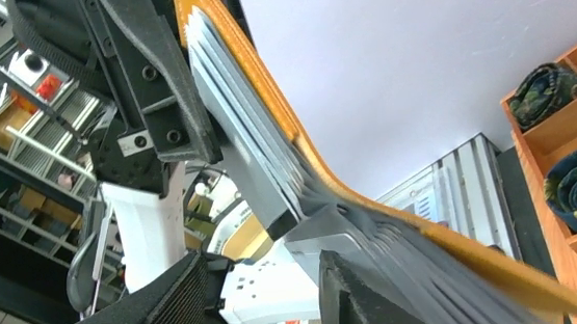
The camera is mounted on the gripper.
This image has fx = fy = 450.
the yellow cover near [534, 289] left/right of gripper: right
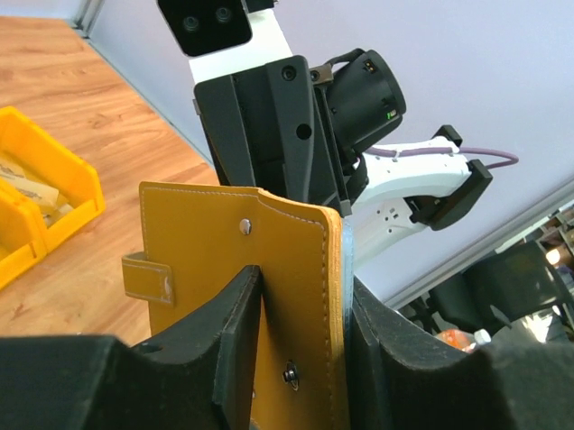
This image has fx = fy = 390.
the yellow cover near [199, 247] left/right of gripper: left
